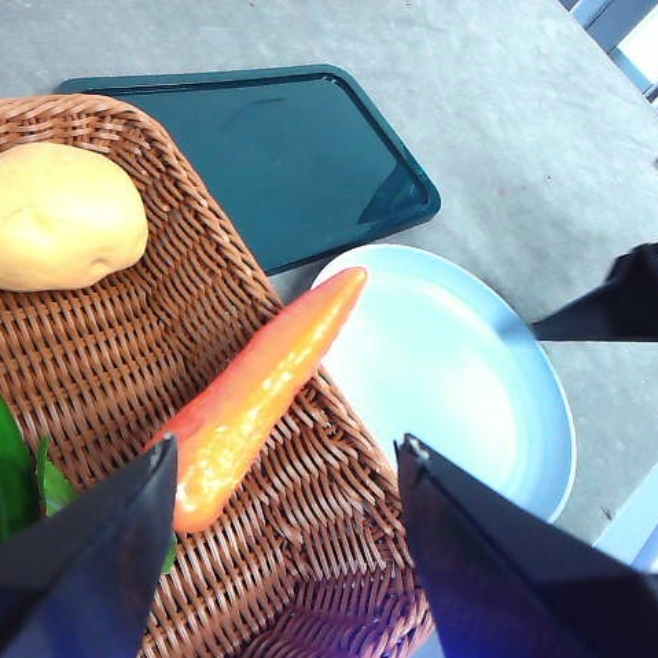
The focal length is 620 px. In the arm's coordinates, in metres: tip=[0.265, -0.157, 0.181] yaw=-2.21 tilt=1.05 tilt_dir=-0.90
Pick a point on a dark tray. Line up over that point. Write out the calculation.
Dark tray: at (311, 172)
Spot straight below the gripper: (125, 619)
Error right in the image ~ 0.089 m
Error up in the image ~ 0.311 m
Image right, in the arm's axes = (cos(yaw), sin(yaw)) = (cos(-2.21), sin(-2.21)) = (-0.597, -0.803)
Image up, in the arm's axes = (-sin(yaw), cos(yaw)) = (0.803, -0.597)
Move = error right * image right + error up * image up = 0.089 * (-0.597, -0.803) + 0.311 * (0.803, -0.597) = (0.197, -0.257) m
New position = tip + move = (0.265, -0.157) + (0.197, -0.257) = (0.462, -0.414) m
Distance to move = sqrt(0.197**2 + (-0.257)**2) = 0.324 m
Lined up before moving (within 0.02 m)? 0.324 >= 0.02, so no
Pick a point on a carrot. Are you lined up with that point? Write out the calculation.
Carrot: at (221, 429)
Spot straight below the gripper: (125, 619)
Error right in the image ~ 0.016 m
Error up in the image ~ 0.058 m
Image right, in the arm's axes = (cos(yaw), sin(yaw)) = (cos(-2.21), sin(-2.21)) = (-0.597, -0.803)
Image up, in the arm's axes = (-sin(yaw), cos(yaw)) = (0.803, -0.597)
Move = error right * image right + error up * image up = 0.016 * (-0.597, -0.803) + 0.058 * (0.803, -0.597) = (0.037, -0.047) m
New position = tip + move = (0.265, -0.157) + (0.037, -0.047) = (0.302, -0.204) m
Distance to move = sqrt(0.037**2 + (-0.047)**2) = 0.060 m
Lined up (within 0.02 m)? 0.060 >= 0.02, so no
